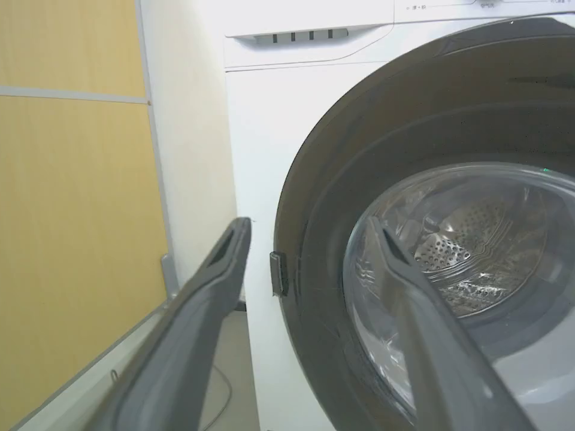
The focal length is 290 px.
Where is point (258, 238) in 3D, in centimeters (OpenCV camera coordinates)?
(-4.1, 3.2, 41.4)

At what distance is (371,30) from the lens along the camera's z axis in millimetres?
315

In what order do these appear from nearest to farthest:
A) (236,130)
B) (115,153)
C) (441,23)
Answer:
1. (441,23)
2. (236,130)
3. (115,153)

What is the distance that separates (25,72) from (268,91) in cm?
62.0

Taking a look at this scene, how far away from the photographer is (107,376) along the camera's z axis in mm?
881

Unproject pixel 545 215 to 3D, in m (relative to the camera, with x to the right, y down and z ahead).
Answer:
(0.330, 0.000, 0.340)

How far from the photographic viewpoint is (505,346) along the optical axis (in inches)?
15.29

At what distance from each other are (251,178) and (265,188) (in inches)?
0.91

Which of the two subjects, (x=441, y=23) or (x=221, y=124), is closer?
(x=441, y=23)

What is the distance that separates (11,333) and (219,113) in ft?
2.467

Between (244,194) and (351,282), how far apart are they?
19.3 centimetres

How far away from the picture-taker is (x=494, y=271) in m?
0.397

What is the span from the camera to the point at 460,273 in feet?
1.355

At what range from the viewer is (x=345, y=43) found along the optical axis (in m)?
0.325

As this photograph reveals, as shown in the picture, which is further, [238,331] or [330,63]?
[238,331]

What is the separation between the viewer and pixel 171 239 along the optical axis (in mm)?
1129

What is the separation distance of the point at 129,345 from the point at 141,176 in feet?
1.744

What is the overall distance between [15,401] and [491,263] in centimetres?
97.6

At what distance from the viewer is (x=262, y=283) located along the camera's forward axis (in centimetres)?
43.5

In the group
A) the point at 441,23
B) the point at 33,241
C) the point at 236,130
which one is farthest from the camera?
the point at 33,241

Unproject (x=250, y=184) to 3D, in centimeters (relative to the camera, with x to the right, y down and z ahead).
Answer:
(-5.0, -4.1, 39.8)

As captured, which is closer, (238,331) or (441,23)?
(441,23)

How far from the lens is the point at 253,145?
382 millimetres
